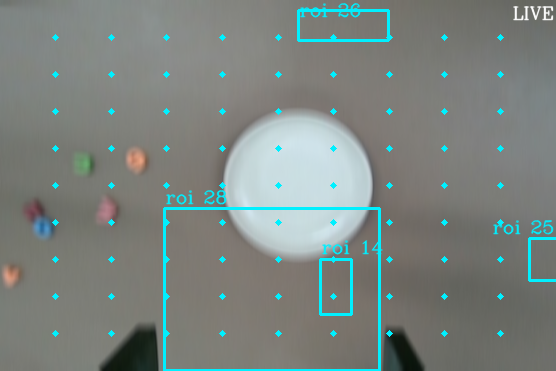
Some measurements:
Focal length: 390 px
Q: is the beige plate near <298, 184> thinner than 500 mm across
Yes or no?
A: yes
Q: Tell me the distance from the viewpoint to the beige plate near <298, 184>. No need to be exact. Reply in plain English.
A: Somewhere near 539 mm.
